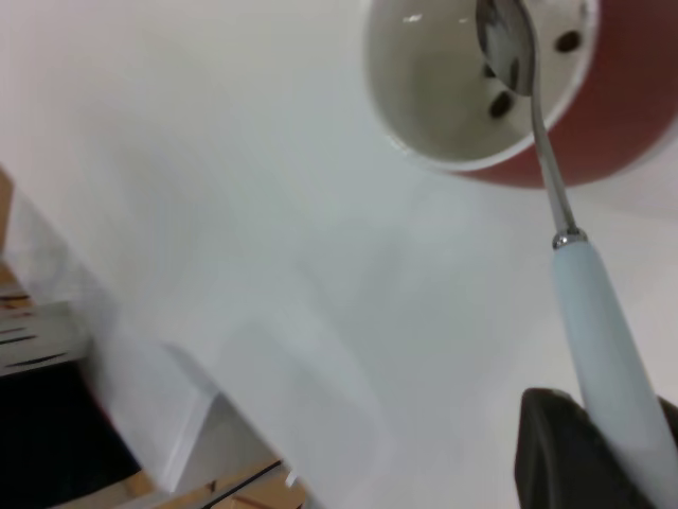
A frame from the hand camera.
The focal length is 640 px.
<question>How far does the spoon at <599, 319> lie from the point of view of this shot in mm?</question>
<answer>106</answer>
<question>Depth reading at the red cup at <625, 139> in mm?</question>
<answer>213</answer>
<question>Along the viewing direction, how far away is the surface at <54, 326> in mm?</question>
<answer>1232</answer>
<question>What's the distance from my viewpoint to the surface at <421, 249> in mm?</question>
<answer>315</answer>
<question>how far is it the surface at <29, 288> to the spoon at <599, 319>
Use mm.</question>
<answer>1458</answer>
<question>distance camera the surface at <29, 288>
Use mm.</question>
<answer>1388</answer>
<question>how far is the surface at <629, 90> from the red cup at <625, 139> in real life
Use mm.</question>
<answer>28</answer>
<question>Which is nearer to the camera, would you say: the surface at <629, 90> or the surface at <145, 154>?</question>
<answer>surface at <629, 90></answer>
